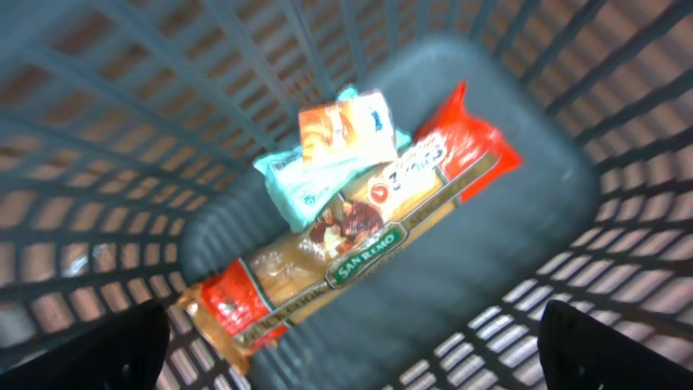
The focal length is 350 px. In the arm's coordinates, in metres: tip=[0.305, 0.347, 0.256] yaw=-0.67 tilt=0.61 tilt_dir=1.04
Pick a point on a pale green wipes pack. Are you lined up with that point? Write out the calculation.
Pale green wipes pack: pixel (301, 189)
Going straight down, the gripper lands at: (370, 272)
Gap right in the picture ≈ -0.059 m
Gap up in the picture ≈ 0.072 m
Picture right, in the arm's axes = (cos(yaw), sin(yaw)) = (cos(-0.67), sin(-0.67)) = (0.784, -0.621)
Picture up, in the arm's axes = (-sin(yaw), cos(yaw)) = (0.621, 0.784)
Move = gap right · picture right + gap up · picture up = -0.059 · (0.784, -0.621) + 0.072 · (0.621, 0.784) = (-0.002, 0.093) m
New position = tip + move = (0.305, 0.347) + (-0.002, 0.093) = (0.303, 0.440) m
Length of the move = √((-0.002)² + 0.093²) = 0.093 m
Lined up (within 0.02 m)? 0.093 ≥ 0.02, so no
